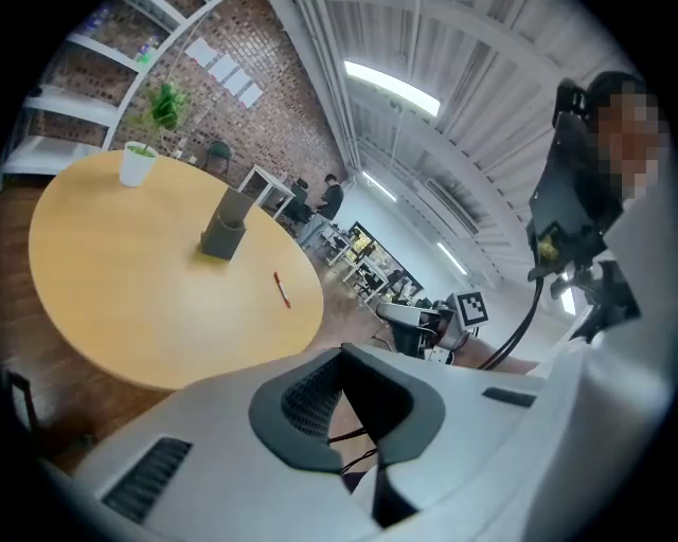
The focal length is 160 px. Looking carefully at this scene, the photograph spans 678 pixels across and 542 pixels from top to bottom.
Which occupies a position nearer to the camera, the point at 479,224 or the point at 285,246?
the point at 285,246

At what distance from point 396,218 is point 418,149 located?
240.0cm

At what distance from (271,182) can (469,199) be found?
3376 mm

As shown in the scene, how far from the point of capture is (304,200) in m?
3.242

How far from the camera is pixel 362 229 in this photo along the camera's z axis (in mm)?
4714

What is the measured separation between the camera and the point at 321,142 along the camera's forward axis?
2.965 meters

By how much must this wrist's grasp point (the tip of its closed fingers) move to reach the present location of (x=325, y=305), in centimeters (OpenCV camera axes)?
(-22.1, 46.0, 212.2)

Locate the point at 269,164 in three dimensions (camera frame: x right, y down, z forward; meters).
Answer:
(-1.299, -1.923, 2.467)

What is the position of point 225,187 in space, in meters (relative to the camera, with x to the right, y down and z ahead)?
(-0.620, -0.439, 0.691)

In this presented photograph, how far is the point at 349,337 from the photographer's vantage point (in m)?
2.027

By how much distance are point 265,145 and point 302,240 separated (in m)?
1.789

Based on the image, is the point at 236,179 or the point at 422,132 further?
the point at 236,179

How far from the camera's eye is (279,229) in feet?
2.811

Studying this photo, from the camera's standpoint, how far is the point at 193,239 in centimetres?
31.9

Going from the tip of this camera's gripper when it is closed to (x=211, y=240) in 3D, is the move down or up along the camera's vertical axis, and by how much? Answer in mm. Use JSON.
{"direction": "up", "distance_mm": 123}

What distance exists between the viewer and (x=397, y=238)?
463.2 cm

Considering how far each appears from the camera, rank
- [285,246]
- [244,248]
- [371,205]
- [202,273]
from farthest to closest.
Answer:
[371,205] > [285,246] > [244,248] > [202,273]

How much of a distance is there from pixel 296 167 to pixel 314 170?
0.684 meters

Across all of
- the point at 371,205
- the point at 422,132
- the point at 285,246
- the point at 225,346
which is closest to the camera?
the point at 225,346

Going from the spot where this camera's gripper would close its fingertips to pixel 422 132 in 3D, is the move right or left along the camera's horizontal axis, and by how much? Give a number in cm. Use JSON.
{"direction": "right", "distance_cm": 112.2}

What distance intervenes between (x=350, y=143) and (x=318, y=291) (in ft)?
12.974

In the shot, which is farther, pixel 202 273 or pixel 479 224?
pixel 479 224

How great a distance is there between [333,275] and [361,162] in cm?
330.3

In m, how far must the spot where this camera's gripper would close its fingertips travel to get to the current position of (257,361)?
0.241

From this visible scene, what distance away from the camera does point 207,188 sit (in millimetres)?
532

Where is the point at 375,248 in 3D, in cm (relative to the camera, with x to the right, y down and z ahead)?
(104.8, -64.3, 471.1)

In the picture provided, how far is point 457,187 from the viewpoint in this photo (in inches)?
91.01
